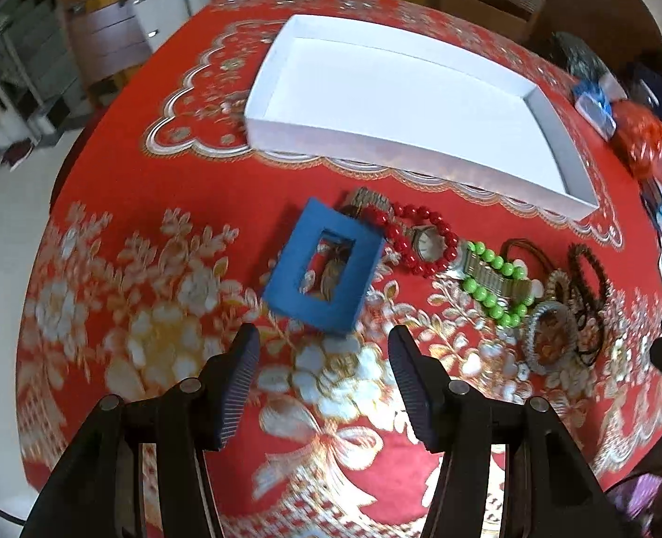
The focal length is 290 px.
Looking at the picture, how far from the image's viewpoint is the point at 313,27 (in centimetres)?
24.9

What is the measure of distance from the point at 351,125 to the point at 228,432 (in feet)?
0.72

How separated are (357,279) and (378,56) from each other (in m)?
0.28

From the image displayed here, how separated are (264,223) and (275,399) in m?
0.11

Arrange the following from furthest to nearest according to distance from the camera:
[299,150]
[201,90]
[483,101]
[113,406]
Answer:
[483,101], [201,90], [299,150], [113,406]

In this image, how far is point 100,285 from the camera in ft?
0.49

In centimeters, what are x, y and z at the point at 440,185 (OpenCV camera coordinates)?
(8.5, -6.5, 20.7)

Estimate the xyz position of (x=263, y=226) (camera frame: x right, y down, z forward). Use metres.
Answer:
(-0.042, -0.026, 0.176)

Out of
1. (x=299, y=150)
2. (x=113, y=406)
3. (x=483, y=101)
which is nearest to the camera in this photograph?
(x=113, y=406)

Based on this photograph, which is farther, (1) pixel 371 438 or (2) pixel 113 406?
(1) pixel 371 438

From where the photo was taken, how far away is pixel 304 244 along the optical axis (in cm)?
14.8

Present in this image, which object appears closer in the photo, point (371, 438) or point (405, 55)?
point (371, 438)

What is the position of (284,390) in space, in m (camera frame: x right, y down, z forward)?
(-0.025, 0.066, 0.146)

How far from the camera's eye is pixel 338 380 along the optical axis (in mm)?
151

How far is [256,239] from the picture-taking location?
17.3 cm

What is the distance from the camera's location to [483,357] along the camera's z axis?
0.17 m

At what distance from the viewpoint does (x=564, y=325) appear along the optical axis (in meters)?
0.18

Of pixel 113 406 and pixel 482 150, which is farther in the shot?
pixel 482 150

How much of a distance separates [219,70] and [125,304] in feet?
0.80

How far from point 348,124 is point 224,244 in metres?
0.14

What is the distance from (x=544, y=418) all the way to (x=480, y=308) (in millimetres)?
125

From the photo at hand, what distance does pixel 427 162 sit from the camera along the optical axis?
191mm

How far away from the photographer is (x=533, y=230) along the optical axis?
208 millimetres
